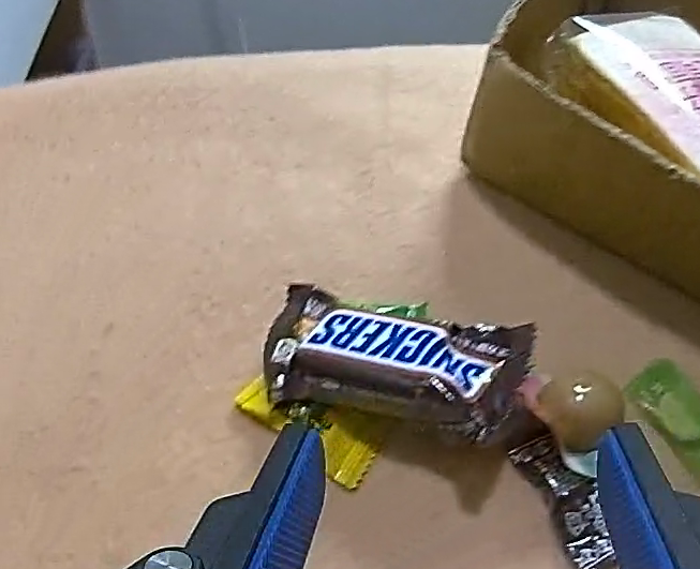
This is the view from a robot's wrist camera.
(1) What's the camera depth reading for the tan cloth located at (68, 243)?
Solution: 23.9 centimetres
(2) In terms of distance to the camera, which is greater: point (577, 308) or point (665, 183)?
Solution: point (577, 308)
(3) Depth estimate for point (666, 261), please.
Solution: 22.1 centimetres
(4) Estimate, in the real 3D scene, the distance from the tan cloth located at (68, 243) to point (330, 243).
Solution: 10.3 centimetres
